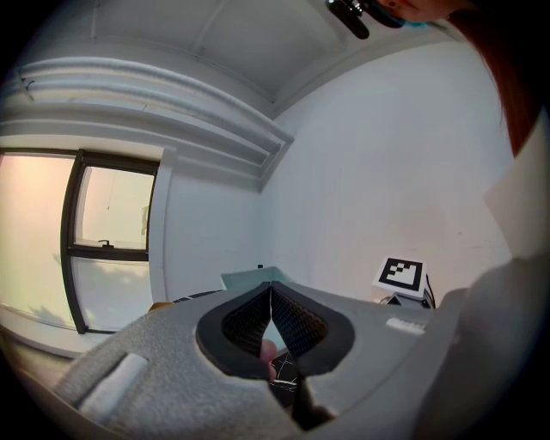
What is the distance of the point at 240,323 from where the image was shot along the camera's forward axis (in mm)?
65

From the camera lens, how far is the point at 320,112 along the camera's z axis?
943 mm

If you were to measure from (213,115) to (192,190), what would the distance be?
64.4 cm

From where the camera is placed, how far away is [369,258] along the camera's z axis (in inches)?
25.25

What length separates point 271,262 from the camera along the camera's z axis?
125.2cm

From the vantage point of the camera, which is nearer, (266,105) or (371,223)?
(371,223)

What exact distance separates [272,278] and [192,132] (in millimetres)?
1380

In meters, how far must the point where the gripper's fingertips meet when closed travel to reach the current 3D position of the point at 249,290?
0.034

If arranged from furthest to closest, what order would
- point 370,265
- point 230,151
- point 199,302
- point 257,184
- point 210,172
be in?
point 257,184, point 230,151, point 210,172, point 370,265, point 199,302

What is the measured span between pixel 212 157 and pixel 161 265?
1063 mm

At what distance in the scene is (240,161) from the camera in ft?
4.467

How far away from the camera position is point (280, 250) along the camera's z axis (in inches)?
46.45

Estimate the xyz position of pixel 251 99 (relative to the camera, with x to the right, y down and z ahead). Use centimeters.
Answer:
(-32.6, -166.7, 141.6)

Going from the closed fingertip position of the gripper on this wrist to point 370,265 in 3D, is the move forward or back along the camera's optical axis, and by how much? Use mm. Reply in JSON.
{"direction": "forward", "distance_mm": 523}

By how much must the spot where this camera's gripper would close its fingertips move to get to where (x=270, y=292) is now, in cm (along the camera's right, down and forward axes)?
(-1.2, 0.7, -1.3)

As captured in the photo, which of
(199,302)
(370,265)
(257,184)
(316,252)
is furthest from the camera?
(257,184)

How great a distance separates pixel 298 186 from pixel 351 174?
441mm

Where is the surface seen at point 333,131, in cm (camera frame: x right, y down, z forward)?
(46.5, -69.1, 85.7)

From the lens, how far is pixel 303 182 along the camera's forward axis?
1049mm

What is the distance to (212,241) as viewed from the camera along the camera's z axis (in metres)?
1.081

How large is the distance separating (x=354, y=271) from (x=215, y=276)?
110.4cm

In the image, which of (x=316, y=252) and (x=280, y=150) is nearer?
(x=316, y=252)

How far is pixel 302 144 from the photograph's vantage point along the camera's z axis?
1.087 meters

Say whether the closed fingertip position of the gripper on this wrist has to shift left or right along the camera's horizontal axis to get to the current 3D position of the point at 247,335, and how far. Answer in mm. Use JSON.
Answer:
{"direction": "left", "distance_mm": 27}

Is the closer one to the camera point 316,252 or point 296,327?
point 296,327

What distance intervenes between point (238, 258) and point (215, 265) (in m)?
0.239

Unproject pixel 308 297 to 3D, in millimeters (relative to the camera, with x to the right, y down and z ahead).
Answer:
(22, 53, 78)
